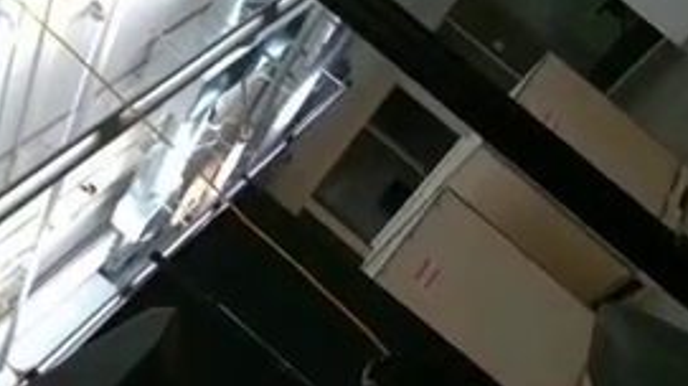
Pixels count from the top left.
Could you figure out which of pixel 244,328 and pixel 648,372 is farther away?
Pixel 244,328

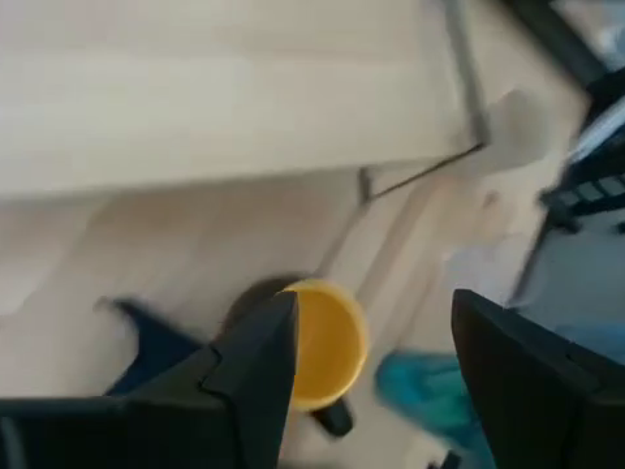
Could you figure out which of pixel 574,301 and the yellow-orange mug at pixel 324,341 is farther away?
Pixel 574,301

